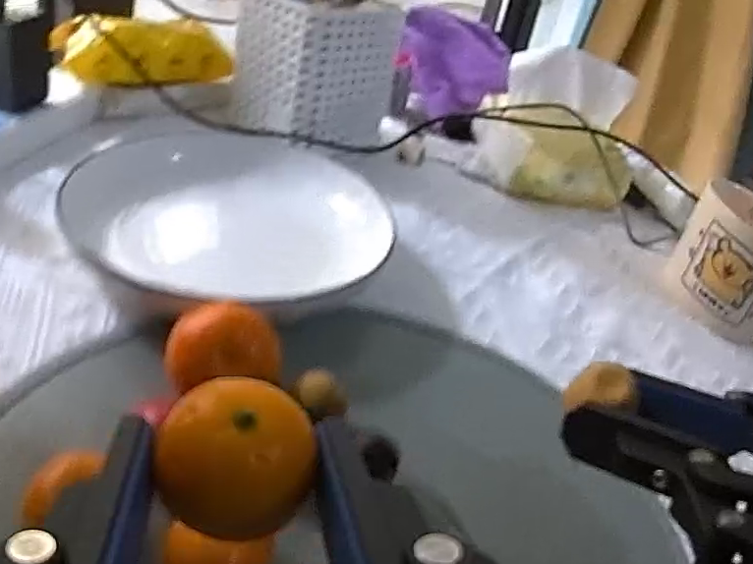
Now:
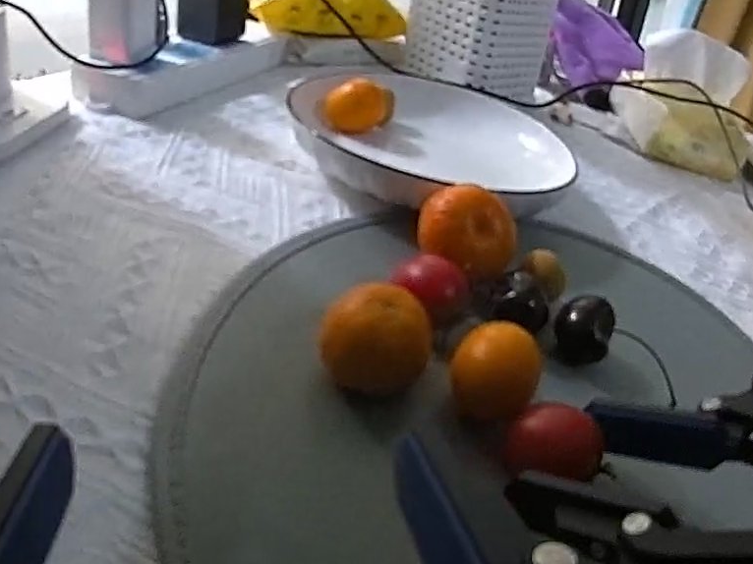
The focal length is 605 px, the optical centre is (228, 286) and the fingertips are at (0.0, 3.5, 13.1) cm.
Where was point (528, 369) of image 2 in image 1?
out of view
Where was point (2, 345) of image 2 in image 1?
out of view
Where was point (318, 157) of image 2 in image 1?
[78, 263]
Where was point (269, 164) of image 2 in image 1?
[43, 262]
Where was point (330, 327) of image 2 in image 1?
[28, 501]
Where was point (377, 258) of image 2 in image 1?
[128, 386]
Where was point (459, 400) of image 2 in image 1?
out of view
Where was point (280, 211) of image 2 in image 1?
[39, 327]
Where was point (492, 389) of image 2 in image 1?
out of view
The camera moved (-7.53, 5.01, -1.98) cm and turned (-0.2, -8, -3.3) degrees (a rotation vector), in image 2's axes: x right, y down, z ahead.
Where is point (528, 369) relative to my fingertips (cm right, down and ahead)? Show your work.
Same point in image 1: out of view, so can't triangulate
Depth ≈ 18.2 cm
Right of the camera ≈ 10.0 cm
Down from the camera ≈ 2.8 cm
From the fingertips = (right, down, depth) - fingertips = (10.0, 2.8, 18.2) - (0.0, 3.5, 13.1) = (10.0, -0.7, 5.1) cm
Is that point where the fingertips would close? no
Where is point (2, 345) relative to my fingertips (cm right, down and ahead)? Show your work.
Same point in image 1: out of view, so can't triangulate
Depth ≈ 20.7 cm
Right of the camera ≈ -8.2 cm
Down from the camera ≈ 2.1 cm
From the fingertips = (right, down, depth) - fingertips = (-8.2, 2.1, 20.7) - (0.0, 3.5, 13.1) = (-8.2, -1.4, 7.6) cm
Is that point where the fingertips would close? no
